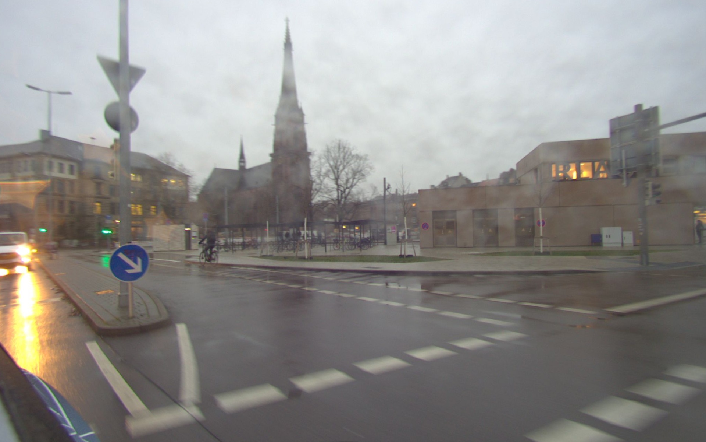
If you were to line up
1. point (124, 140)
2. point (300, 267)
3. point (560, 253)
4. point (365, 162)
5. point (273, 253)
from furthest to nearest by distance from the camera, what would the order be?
point (365, 162)
point (273, 253)
point (560, 253)
point (300, 267)
point (124, 140)

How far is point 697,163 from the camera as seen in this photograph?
25.0 metres

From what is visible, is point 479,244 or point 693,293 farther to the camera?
point 479,244

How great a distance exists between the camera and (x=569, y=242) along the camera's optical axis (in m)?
26.4

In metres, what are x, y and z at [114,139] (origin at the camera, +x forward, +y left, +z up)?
(7.09, 4.50, 1.51)

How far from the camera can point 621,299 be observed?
997 inches

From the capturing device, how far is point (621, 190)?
25.8 metres

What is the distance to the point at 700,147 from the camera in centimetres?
2472

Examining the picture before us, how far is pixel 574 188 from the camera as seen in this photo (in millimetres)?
26436

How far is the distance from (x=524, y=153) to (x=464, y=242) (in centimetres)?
771

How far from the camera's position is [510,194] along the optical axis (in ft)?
90.2

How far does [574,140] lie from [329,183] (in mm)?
53008

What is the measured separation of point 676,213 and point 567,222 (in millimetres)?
6734

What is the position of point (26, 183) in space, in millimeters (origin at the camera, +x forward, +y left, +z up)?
(78567, 68756, 7613)

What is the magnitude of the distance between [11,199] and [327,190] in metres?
68.4

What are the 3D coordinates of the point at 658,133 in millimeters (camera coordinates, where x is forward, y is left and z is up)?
(14207, -12035, 3220)

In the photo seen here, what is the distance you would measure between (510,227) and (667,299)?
21323 millimetres

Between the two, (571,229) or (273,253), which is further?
(273,253)

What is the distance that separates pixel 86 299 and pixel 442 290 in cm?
2467

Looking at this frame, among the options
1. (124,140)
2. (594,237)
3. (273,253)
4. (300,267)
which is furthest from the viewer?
(273,253)

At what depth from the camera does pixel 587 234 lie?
26211 mm

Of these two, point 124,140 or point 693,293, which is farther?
point 693,293

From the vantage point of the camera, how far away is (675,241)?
25.0 metres
